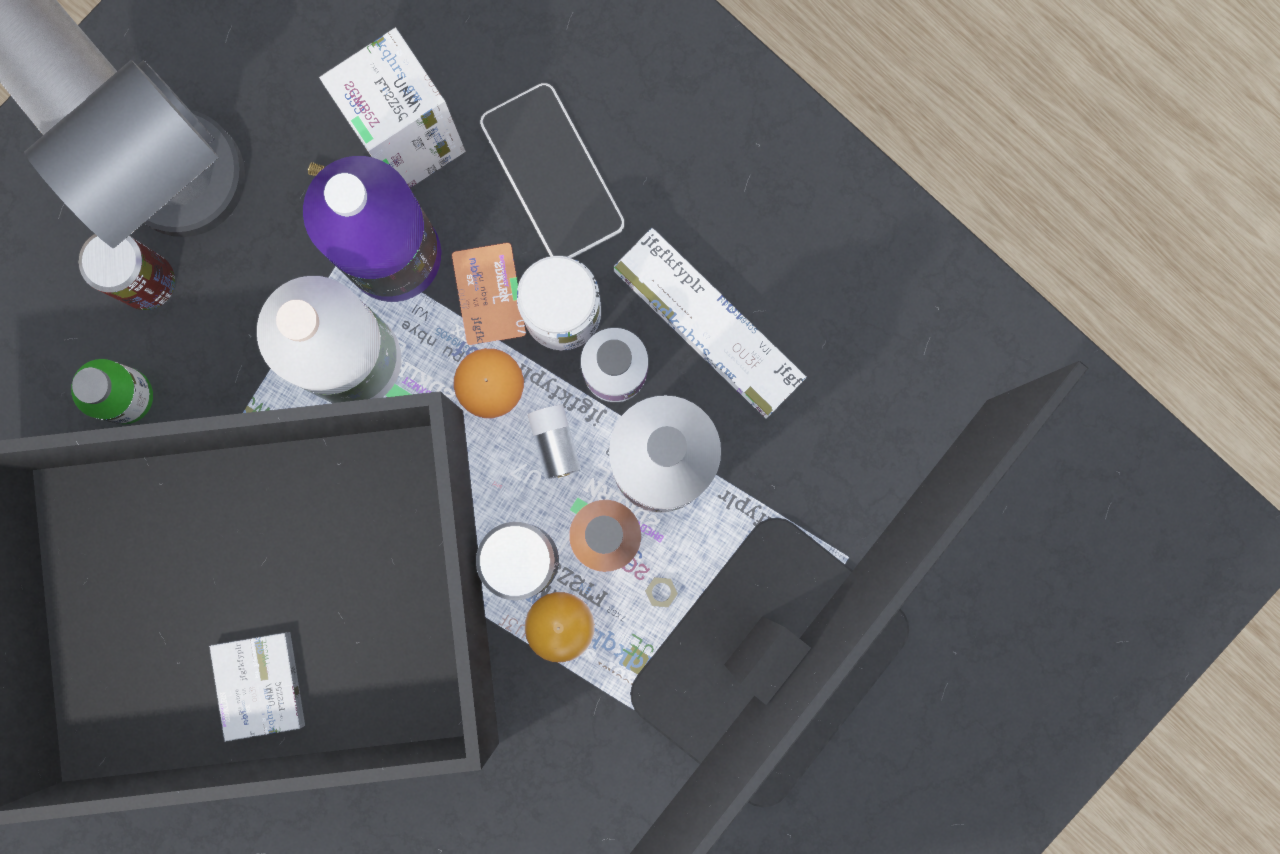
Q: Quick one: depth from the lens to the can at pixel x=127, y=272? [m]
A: 1.70 meters
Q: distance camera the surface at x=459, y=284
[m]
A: 1.83 meters
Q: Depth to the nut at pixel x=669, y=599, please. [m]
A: 1.80 meters
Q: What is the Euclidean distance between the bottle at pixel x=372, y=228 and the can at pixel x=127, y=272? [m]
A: 0.26 meters
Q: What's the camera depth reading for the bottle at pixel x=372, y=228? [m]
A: 1.57 meters
